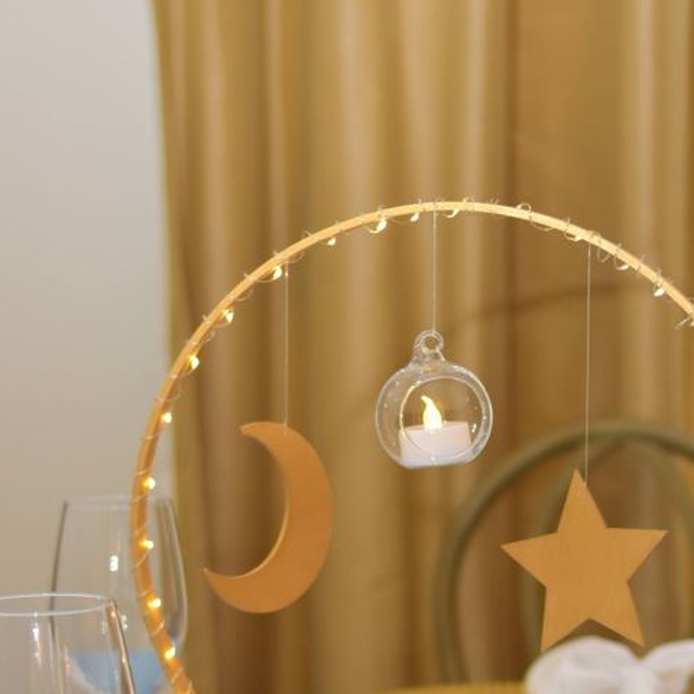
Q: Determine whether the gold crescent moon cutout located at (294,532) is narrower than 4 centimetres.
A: nope
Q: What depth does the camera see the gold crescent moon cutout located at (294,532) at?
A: Depth: 1339 millimetres.
